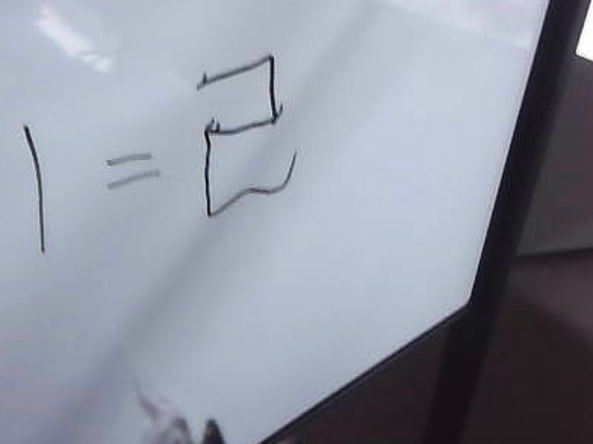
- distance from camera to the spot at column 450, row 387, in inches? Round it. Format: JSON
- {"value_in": 33}
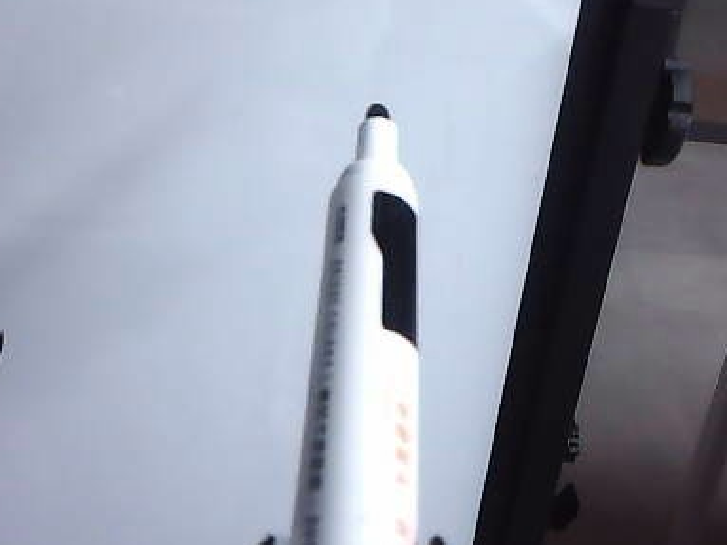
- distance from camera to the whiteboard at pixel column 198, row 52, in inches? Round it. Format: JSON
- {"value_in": 15}
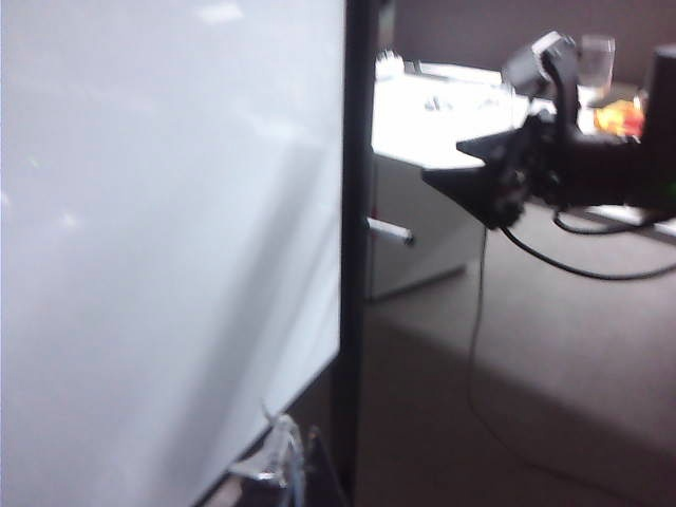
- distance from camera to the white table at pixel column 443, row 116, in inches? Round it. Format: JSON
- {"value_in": 49}
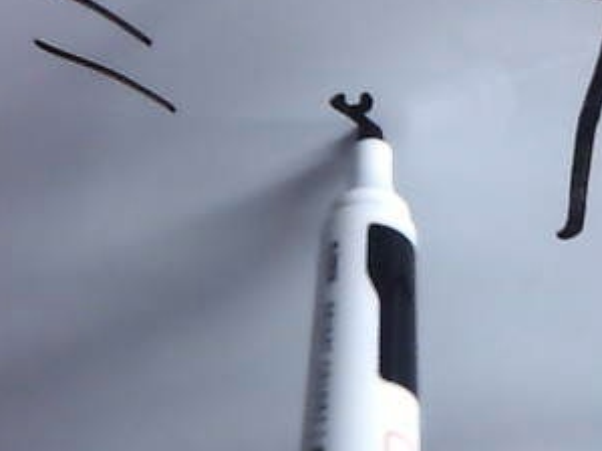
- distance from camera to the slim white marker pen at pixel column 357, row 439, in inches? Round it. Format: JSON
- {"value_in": 4}
